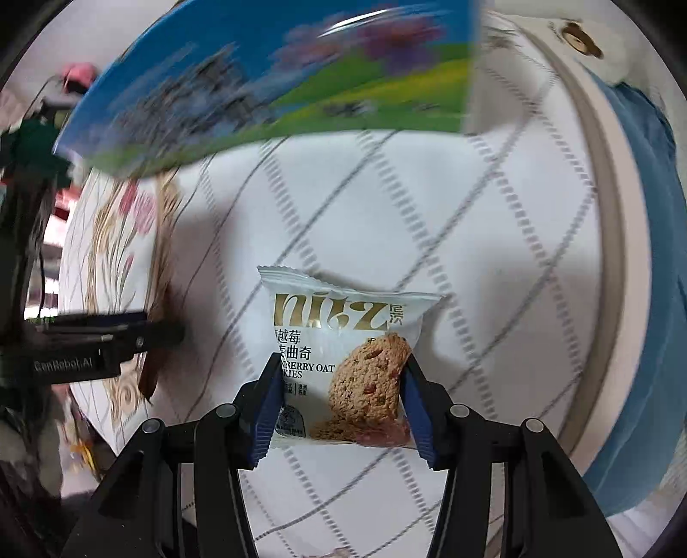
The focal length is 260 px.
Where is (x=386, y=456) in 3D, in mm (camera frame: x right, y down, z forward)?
(23, 85, 116)

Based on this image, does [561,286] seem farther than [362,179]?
No

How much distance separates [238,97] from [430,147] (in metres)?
0.12

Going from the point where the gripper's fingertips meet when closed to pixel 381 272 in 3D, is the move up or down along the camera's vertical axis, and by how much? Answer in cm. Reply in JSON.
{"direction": "up", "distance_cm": 4.6}

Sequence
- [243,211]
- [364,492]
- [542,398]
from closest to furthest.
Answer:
[542,398], [364,492], [243,211]

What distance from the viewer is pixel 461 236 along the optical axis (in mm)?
119

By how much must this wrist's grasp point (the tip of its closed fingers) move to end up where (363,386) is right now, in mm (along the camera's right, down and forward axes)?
(8, 1, -30)

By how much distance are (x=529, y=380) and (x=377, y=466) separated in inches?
3.52

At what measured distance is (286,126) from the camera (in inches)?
5.73

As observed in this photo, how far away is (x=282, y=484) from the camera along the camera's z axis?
0.13m

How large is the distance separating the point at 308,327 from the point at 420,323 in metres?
0.05

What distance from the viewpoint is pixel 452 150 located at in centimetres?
12.3

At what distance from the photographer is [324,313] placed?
0.375 ft

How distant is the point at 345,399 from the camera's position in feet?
0.33

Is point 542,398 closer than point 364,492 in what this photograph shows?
Yes

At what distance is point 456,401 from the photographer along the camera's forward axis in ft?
0.36

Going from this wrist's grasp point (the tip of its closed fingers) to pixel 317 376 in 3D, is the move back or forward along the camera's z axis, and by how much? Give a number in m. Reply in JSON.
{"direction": "back", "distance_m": 0.021}

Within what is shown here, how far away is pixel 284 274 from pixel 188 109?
0.429 ft

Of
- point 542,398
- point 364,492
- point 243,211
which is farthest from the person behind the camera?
point 243,211

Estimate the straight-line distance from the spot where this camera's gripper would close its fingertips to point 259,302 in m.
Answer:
0.06

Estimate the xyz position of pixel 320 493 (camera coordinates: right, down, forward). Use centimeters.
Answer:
(-1.3, 12.1, 12.4)

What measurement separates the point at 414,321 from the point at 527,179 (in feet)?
0.34

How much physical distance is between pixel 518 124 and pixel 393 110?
8.0cm

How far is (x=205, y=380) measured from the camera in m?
0.16

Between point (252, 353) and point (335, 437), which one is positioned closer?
point (335, 437)

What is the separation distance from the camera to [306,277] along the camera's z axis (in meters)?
0.13

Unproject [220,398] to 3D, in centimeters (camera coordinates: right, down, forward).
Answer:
(-8.0, 7.0, 15.2)
